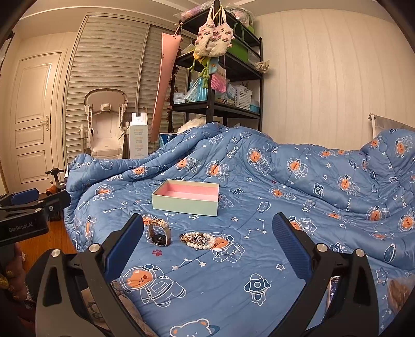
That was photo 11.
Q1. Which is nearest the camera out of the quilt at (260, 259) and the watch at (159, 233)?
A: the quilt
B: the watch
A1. A: the quilt

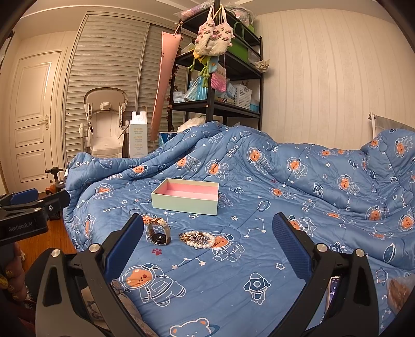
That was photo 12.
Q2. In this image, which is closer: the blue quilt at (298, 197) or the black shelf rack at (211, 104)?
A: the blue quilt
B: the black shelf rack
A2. A: the blue quilt

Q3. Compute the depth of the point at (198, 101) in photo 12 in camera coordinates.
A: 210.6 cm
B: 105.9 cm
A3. B: 105.9 cm

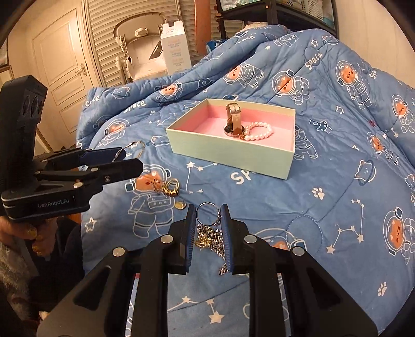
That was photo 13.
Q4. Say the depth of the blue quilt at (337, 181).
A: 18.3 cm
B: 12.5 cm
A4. A: 18.3 cm

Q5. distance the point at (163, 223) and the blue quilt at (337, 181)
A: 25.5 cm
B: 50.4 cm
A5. A: 25.5 cm

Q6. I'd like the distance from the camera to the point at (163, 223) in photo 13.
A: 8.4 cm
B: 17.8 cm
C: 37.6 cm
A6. B: 17.8 cm

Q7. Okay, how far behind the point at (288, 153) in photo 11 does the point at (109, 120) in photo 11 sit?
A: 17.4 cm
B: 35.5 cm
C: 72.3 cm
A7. C: 72.3 cm

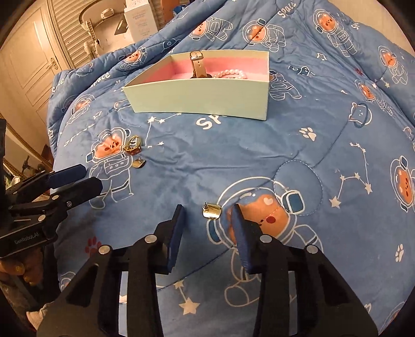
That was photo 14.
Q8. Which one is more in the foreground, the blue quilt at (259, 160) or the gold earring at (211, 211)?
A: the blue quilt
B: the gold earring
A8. B: the gold earring

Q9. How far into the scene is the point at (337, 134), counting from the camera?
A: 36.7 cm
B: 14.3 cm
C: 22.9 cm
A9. B: 14.3 cm

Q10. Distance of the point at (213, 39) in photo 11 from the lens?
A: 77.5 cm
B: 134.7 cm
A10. A: 77.5 cm

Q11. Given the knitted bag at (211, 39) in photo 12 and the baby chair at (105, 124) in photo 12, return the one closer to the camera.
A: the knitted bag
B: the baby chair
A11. A: the knitted bag

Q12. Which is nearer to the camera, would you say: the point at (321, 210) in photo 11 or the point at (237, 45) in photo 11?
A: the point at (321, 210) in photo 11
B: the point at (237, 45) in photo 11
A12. A: the point at (321, 210) in photo 11

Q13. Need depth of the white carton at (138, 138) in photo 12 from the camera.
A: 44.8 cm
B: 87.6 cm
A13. B: 87.6 cm

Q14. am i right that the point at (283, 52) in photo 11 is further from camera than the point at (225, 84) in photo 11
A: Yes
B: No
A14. A: Yes

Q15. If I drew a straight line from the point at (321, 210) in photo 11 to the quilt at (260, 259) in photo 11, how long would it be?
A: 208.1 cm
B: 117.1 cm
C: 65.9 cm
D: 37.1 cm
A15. D: 37.1 cm

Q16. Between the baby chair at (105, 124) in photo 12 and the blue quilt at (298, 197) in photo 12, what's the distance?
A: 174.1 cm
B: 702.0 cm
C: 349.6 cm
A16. A: 174.1 cm

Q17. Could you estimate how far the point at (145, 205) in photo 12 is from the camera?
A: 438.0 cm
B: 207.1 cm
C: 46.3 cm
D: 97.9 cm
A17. C: 46.3 cm

